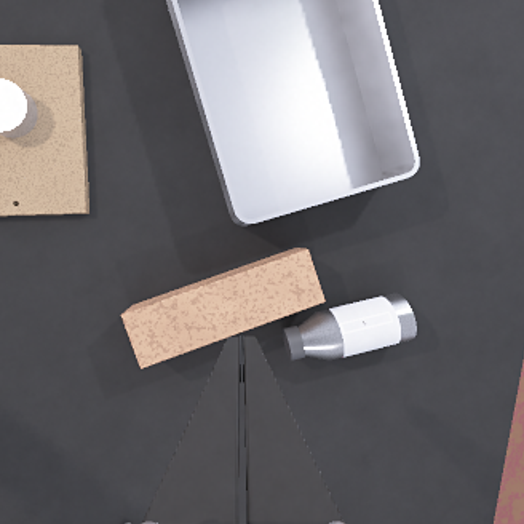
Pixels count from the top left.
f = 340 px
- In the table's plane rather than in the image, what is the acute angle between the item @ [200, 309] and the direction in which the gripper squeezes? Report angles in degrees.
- 19 deg
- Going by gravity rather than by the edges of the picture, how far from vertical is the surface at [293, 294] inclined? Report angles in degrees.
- 90 deg
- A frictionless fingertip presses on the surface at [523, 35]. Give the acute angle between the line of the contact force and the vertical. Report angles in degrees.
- 0 deg
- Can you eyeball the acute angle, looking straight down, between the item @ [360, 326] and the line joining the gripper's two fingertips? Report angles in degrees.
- 12 deg
